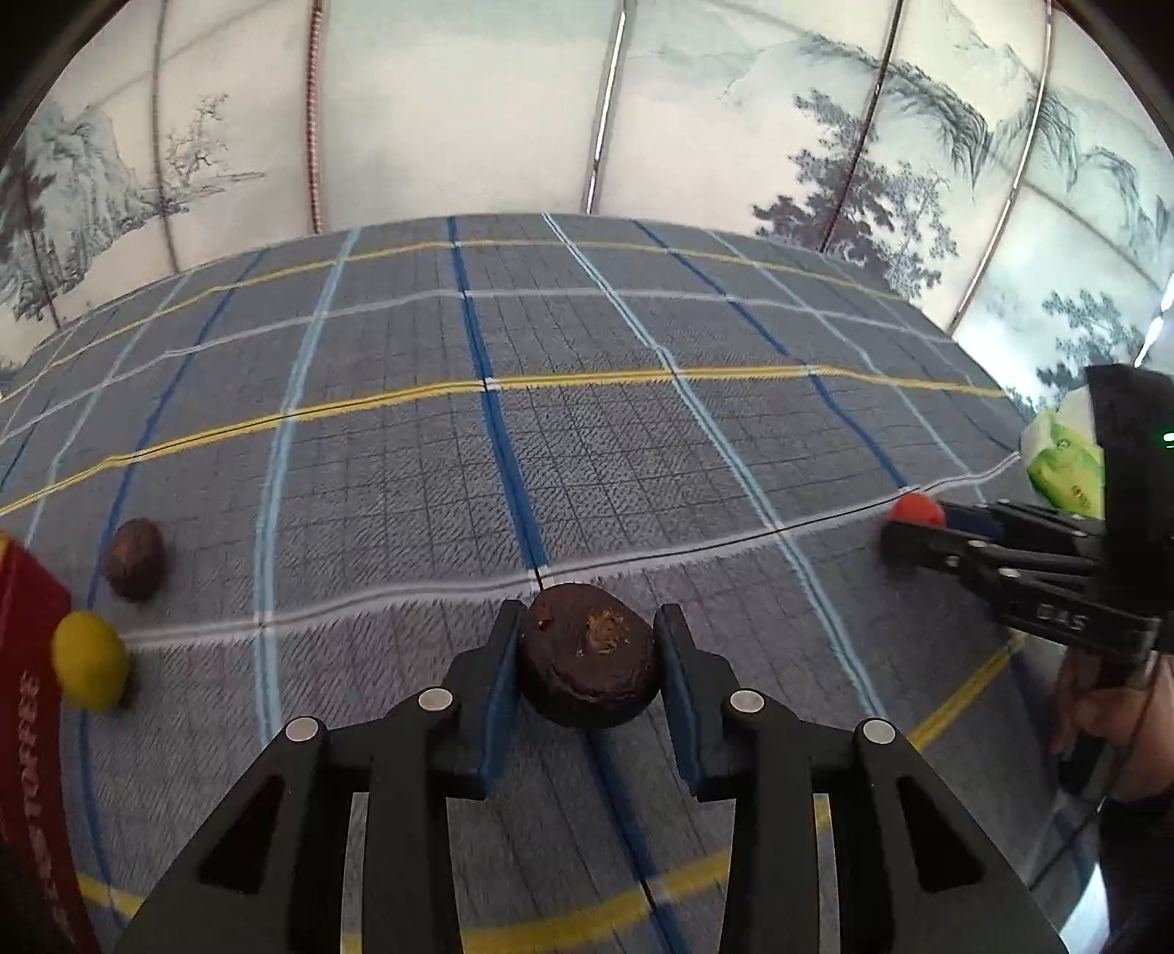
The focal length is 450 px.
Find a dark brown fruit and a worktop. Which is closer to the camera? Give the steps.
Dark brown fruit: pixel (587, 663), depth ≈ 9.2 cm
Worktop: pixel (587, 454), depth ≈ 19.3 cm
Comparison: 9.2 < 19.3
Closer: dark brown fruit
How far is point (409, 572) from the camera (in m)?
0.145
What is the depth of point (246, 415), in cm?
18.1
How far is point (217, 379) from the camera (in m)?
0.196
